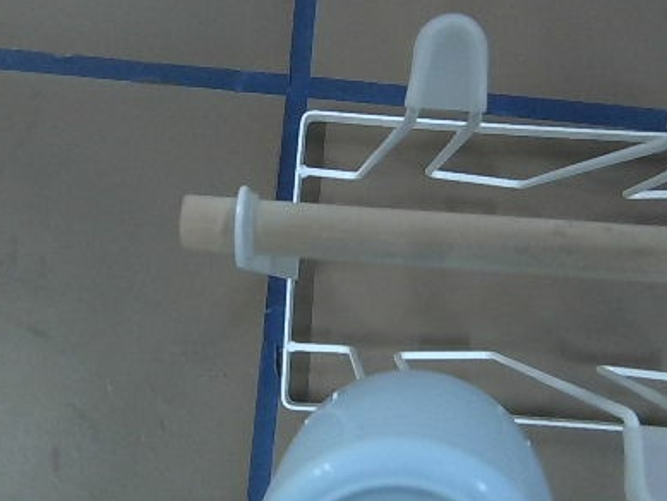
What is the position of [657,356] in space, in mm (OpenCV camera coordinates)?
(146, 48, 354)

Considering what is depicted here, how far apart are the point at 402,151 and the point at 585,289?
104 millimetres

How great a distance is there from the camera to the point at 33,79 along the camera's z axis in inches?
14.78

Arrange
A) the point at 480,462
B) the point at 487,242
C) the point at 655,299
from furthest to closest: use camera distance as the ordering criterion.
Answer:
the point at 655,299 > the point at 487,242 > the point at 480,462

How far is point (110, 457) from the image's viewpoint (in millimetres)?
362

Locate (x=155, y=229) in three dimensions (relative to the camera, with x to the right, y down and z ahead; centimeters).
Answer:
(-8.2, -1.0, 36.8)

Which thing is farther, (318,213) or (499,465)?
(318,213)

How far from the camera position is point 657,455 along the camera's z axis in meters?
0.20

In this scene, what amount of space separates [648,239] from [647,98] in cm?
20.2

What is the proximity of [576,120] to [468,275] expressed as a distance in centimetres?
8.7

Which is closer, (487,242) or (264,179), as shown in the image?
(487,242)

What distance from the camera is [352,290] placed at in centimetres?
36.2

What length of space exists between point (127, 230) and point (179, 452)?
0.342ft

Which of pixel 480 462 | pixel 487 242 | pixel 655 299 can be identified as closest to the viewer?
pixel 480 462

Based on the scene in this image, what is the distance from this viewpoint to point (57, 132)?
37.3cm

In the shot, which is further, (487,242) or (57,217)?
(57,217)

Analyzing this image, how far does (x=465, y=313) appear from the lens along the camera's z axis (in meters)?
0.36

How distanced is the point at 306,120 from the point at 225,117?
0.04 m

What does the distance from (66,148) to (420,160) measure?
165mm

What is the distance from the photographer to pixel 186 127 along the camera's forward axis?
1.215ft

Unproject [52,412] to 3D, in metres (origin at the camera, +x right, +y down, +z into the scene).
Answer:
(-0.129, 0.074, 0.365)

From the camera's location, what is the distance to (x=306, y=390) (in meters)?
0.36

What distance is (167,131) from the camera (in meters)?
0.37
